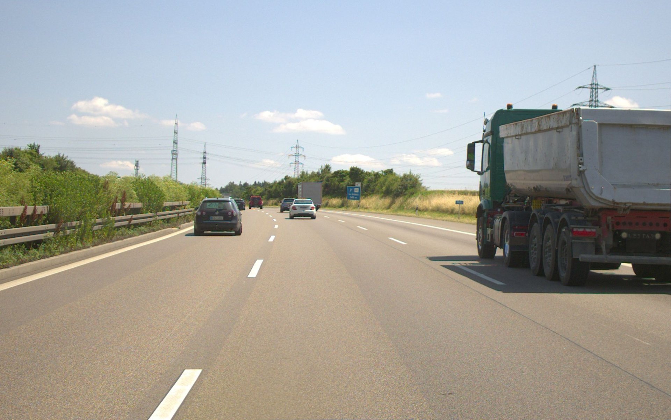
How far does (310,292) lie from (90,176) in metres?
14.6

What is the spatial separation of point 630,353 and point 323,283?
9.11m

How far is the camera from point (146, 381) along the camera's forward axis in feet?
32.1

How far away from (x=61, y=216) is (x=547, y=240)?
11.6m

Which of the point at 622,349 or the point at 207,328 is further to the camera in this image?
the point at 207,328

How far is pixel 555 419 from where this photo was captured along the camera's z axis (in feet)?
26.7

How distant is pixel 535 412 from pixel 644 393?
128cm

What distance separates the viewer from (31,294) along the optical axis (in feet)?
58.1

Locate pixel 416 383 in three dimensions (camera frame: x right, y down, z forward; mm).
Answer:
(673, 1428, 9721)

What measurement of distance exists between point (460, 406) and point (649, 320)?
22.4 feet

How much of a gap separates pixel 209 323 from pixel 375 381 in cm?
454

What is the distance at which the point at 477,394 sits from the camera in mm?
9186

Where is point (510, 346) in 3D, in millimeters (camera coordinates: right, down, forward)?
(1780, 1404, 12040)

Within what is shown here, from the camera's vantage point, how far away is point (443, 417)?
8.28 meters

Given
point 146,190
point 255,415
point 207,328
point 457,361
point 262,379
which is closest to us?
point 255,415

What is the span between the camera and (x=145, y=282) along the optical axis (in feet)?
66.2

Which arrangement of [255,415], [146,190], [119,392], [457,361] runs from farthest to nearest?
[146,190], [457,361], [119,392], [255,415]

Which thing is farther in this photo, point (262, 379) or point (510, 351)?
point (510, 351)

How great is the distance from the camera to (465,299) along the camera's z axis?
17.6m

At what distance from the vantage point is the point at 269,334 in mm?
13060

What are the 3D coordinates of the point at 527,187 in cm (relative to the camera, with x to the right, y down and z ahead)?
(463, -43, 2850)

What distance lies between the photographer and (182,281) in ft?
66.1

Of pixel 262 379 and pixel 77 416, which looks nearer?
pixel 77 416
